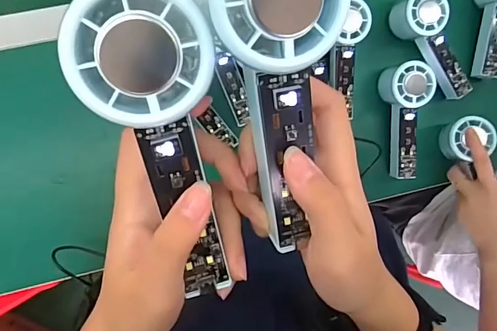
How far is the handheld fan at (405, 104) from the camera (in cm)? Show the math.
Edges: (398, 65), (414, 178)
Actual size ~ 15.1 cm
Size in pixels = sqrt((414 - 398)**2 + (178 - 65)**2) = 114 px
Focal length ~ 420 px
Depth = focal length * actual size / size in pixels = 420 * 15.1 / 114 = 55.6 cm
